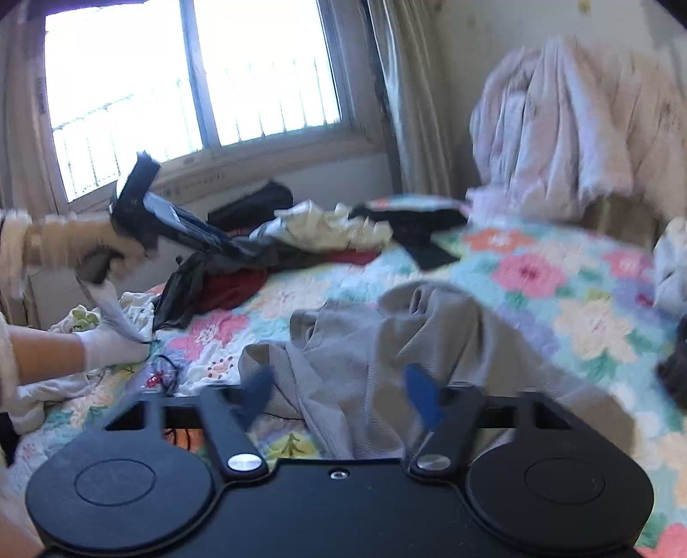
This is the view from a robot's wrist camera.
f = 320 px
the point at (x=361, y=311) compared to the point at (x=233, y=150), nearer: The point at (x=361, y=311)
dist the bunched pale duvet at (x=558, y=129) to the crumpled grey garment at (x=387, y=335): 84 cm
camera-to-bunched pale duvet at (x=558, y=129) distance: 66 cm
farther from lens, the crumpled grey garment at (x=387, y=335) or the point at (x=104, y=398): The point at (x=104, y=398)
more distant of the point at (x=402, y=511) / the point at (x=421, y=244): The point at (x=421, y=244)
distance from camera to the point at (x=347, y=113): 140 cm
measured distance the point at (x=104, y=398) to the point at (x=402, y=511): 63 cm
